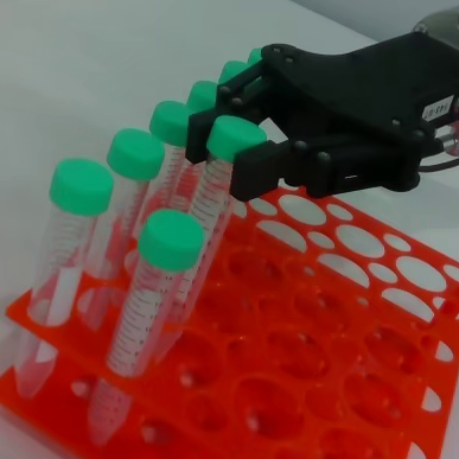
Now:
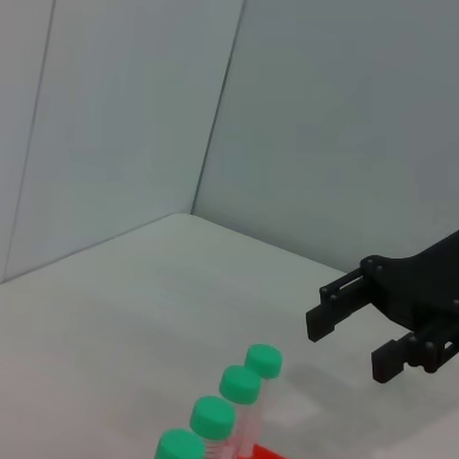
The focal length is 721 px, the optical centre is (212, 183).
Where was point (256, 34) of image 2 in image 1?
out of view
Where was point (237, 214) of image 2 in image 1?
out of view
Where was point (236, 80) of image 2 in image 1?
out of view
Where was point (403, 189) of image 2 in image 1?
out of view
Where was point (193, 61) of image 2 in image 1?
out of view
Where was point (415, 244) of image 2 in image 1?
[426, 5]
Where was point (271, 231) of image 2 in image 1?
out of view
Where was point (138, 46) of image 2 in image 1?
out of view
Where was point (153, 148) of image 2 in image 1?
out of view
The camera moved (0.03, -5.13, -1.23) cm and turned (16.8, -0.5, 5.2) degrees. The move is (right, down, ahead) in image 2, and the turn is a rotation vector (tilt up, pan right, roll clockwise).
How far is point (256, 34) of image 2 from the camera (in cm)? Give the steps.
Match in image 1: out of view, so can't triangulate
Depth ≈ 93.7 cm
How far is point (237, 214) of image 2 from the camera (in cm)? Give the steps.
Match in image 1: out of view, so can't triangulate
Depth ≈ 99.1 cm
